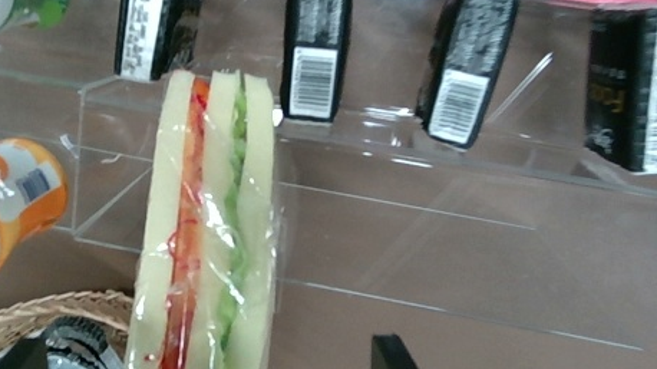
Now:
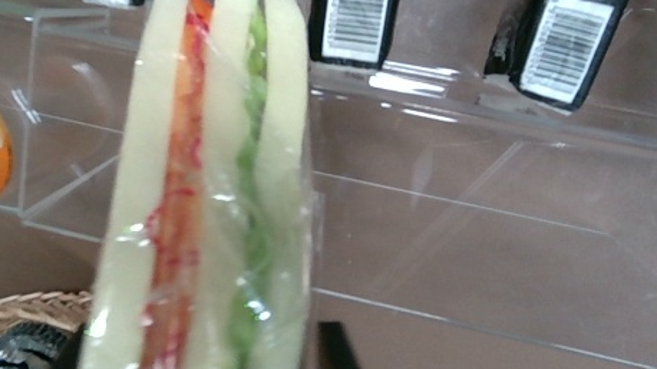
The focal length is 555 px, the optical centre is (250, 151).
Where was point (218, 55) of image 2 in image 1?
[212, 126]
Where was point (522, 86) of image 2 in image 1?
[431, 133]
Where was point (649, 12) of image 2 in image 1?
[550, 55]
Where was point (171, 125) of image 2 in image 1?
[181, 176]
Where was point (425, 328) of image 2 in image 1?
[392, 310]
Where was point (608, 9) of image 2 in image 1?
[485, 79]
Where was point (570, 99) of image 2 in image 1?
[464, 141]
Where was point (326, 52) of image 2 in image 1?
[292, 111]
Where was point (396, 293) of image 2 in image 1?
[367, 283]
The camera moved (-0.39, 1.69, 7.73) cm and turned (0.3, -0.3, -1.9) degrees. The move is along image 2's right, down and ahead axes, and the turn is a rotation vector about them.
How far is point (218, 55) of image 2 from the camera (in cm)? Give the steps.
Same point in image 1: (212, 126)
Lens distortion: small
Corrected for the turn = (212, 126) rotated by (-0.3, 0.3, 1.9) degrees = (216, 128)
Disparity in y = 128 - 55 = 73 px
Pixels from centre = 128 - 151 = -23 px
Depth = (focal length * move down - pixels from centre * move ahead) / disparity = (555 * 1.69 - (-23) * 7.73) / 73 = (937.95 - (-177.79)) / 73 = 1115.74 / 73 = 15.3 cm
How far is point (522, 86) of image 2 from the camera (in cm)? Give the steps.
Same point in image 1: (431, 133)
Lens distortion: small
Corrected for the turn = (431, 133) rotated by (-0.3, 0.3, 1.9) degrees = (435, 142)
Disparity in x = 435 - 522 = -87 px
Pixels from centre = 435 - 250 = 185 px
Depth = (focal length * move right - pixels from centre * move ahead) / disparity = (555 * (-0.39) - 185 * 7.73) / (-87) = (-216.45 - 1430.05) / (-87) = -1646.5 / (-87) = 18.9 cm
